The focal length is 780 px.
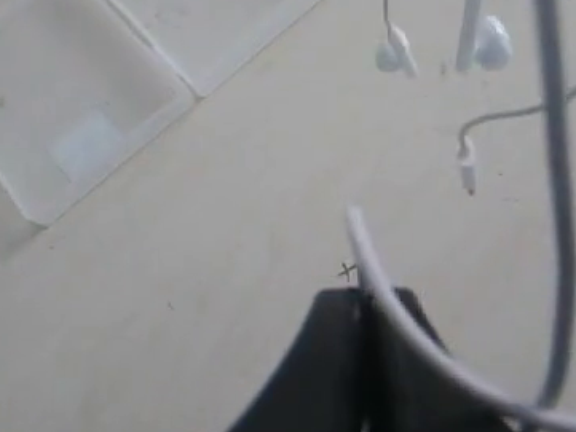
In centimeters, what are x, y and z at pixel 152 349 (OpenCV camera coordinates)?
(-5.8, 5.7, 35.5)

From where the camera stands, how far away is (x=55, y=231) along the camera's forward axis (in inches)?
14.96

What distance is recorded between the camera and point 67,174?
1.270 feet

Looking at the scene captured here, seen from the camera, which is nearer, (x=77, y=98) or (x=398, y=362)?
(x=398, y=362)

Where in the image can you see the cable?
(549,110)

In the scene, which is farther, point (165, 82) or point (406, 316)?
point (165, 82)

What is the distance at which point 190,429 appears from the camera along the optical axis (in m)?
0.343

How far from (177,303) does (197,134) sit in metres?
0.081

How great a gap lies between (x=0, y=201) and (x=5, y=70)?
0.230 feet

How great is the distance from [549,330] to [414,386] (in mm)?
259

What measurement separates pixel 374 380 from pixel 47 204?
0.316m

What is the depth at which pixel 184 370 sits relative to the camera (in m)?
0.351

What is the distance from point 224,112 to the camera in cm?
38.2

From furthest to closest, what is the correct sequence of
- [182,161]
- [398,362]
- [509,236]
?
1. [182,161]
2. [509,236]
3. [398,362]

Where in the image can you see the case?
(125, 31)

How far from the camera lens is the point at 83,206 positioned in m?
0.381

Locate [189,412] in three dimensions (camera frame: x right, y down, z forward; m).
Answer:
(-0.041, 0.081, 0.345)

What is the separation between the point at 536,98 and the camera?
0.357m

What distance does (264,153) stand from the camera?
0.373m
